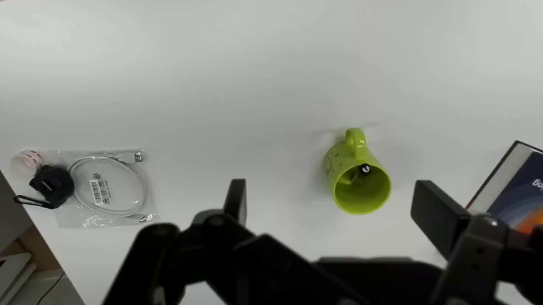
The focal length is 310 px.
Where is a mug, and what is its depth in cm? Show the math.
Pixel: (355, 194)
Endpoints: (336, 144), (375, 210)
Size in the image = √((375 - 336)² + (210 - 144)²) = 77 px
Actual size ≈ 12.1 cm
Distance = focal length × actual size / size in the image = 310 × 12.1 / 77 = 48.7 cm
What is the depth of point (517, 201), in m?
0.558
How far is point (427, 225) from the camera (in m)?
0.146
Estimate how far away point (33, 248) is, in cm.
161.2
